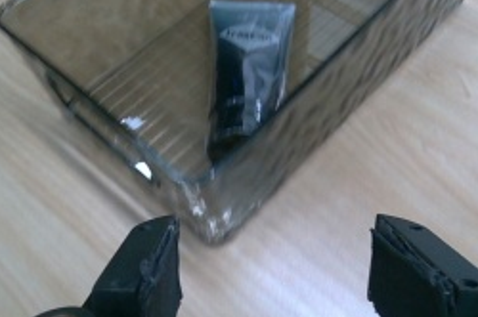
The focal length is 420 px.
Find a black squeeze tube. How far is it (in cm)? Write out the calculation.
Location: (251, 25)
Opposite edges: (214, 80), (283, 82)
Apparent span = √((283 − 214)² + (82 − 80)²) = 69 px
Actual span ≈ 4.2 cm
Distance = focal length × actual span / apparent span = 420 × 4.2 / 69 = 25.6 cm
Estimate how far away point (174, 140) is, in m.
0.265
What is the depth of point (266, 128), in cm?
18.2
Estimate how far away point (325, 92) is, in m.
0.207
